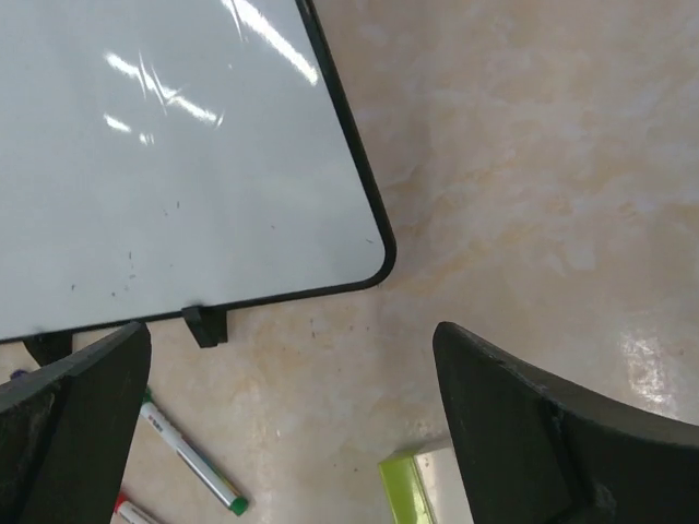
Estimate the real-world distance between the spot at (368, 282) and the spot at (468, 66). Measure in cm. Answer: 14.4 cm.
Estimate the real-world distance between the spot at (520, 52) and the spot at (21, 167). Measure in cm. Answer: 29.2 cm.
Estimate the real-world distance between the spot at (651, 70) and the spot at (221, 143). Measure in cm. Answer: 22.0 cm.
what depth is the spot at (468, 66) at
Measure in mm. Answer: 287 mm.
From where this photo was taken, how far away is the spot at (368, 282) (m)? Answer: 0.255 m.
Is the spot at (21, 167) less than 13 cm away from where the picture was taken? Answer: No.
